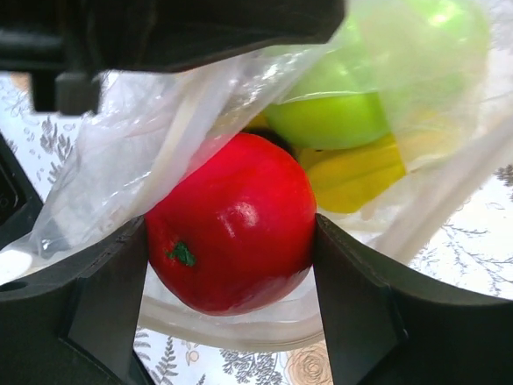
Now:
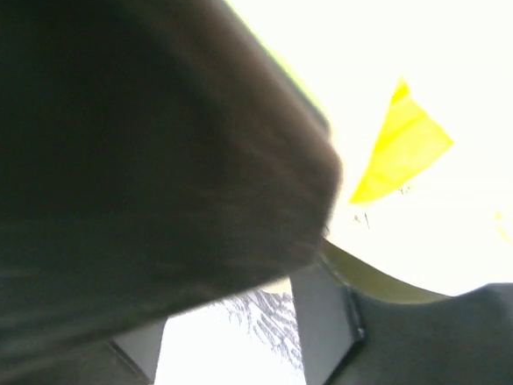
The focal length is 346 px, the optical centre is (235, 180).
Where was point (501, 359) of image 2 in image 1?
on the gripper
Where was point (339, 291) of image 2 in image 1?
on the gripper
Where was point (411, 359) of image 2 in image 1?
on the gripper
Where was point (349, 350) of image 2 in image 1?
on the gripper
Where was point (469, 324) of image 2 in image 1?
on the gripper
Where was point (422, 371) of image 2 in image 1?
on the gripper
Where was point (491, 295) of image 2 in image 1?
on the gripper
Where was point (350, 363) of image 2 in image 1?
on the gripper
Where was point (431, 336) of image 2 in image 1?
on the gripper
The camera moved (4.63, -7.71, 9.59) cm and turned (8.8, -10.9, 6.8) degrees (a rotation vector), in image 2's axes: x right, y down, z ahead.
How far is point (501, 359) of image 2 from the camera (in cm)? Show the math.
In image 1: it moves with the camera, so can't triangulate
Depth by eye: about 3.1 cm
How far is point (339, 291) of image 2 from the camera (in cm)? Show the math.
In image 1: it moves with the camera, so can't triangulate
Depth by eye: about 7.1 cm
